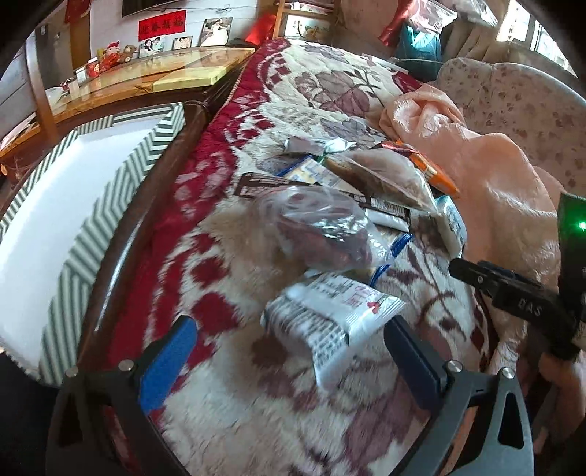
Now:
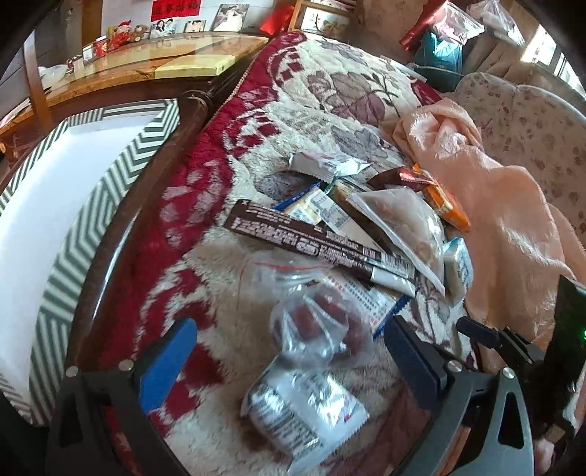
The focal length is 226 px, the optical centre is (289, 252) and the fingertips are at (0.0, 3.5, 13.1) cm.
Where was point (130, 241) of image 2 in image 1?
[149, 216]
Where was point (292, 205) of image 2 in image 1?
[289, 172]
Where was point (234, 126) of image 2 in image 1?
[233, 124]
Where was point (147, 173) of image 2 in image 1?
[160, 163]
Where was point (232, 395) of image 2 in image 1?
[247, 337]
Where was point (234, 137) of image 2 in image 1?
[235, 132]
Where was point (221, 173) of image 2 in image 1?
[226, 159]
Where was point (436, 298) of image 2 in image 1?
[433, 253]
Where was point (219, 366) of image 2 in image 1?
[235, 310]
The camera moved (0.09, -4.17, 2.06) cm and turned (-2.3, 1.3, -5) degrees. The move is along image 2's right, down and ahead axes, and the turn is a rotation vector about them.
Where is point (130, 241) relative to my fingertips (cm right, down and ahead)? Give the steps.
In image 1: (149, 216)
Lens distortion: too large to triangulate
Estimated depth ≈ 15.1 cm
Right of the camera ≈ -13.0 cm
Down from the camera ≈ -1.0 cm
From the fingertips = (right, down, depth) − fingertips = (-13.0, -1.0, 15.1) − (0.0, 3.5, 13.1) = (-13.0, -4.5, 2.0) cm
Would closing now pinch that exact spot? no
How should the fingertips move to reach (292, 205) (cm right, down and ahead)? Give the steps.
In image 1: (289, 172)
Lens distortion: too large to triangulate
Estimated depth ≈ 16.0 cm
Right of the camera = (x − centre x) × depth ÷ focal length = (292 − 289) × 16.0 ÷ 226 = 0.2 cm
Down from the camera = (y − centre y) × depth ÷ focal length = (205 − 252) × 16.0 ÷ 226 = -3.3 cm
From the fingertips = (right, down, depth) − fingertips = (0.2, -3.3, 16.0) − (0.0, 3.5, 13.1) = (0.2, -6.8, 2.9) cm
Would closing now pinch that exact spot? no
